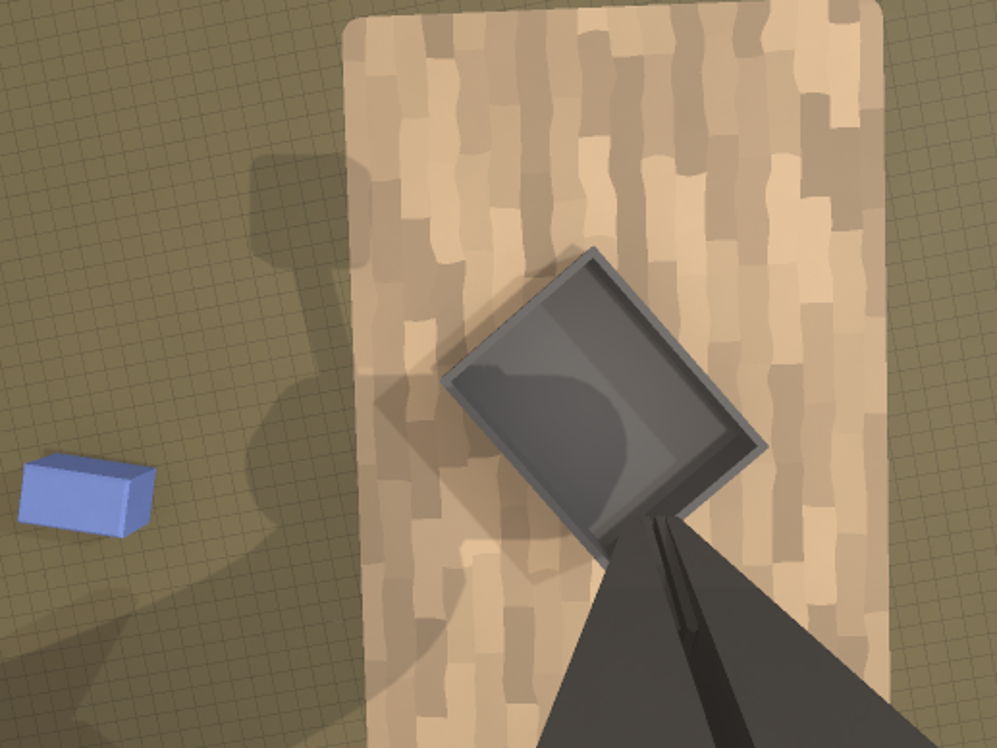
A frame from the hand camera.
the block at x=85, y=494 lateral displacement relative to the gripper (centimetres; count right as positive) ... -19.5
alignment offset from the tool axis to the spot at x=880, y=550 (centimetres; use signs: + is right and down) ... (+13.3, +11.7)
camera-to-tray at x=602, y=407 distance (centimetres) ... 25.6
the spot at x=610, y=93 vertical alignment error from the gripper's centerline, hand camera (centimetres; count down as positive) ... -5.0
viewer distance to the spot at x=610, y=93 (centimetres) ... 25.5
